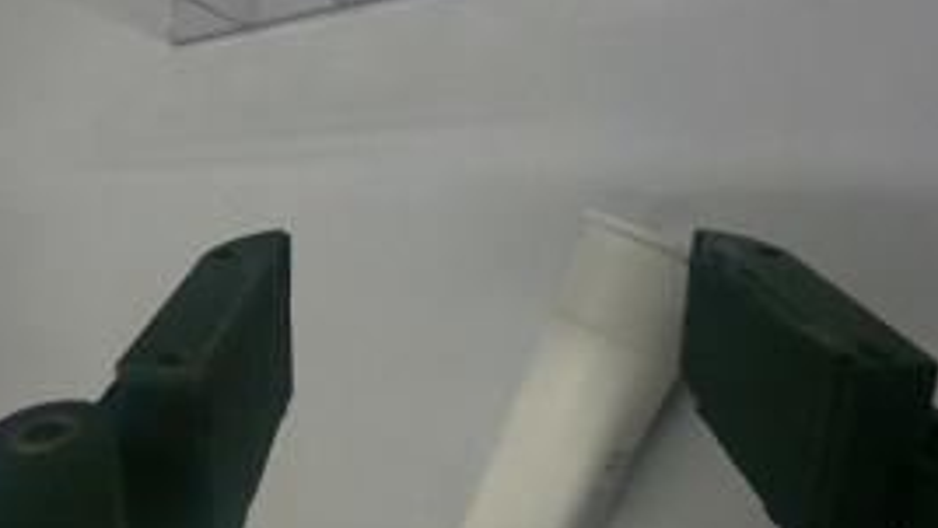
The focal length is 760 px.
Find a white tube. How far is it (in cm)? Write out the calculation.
Position in the image: (558, 466)
Edge pixels: (504, 431), (624, 481)
Span in the image = √((624 - 504)² + (481 - 431)²) = 130 px
True span ≈ 2.5 cm
Distance from the camera = focal length · true span / span in the image = 760 · 2.5 / 130 = 14.6 cm
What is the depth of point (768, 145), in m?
0.138
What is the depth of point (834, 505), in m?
0.070
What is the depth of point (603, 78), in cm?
16.0
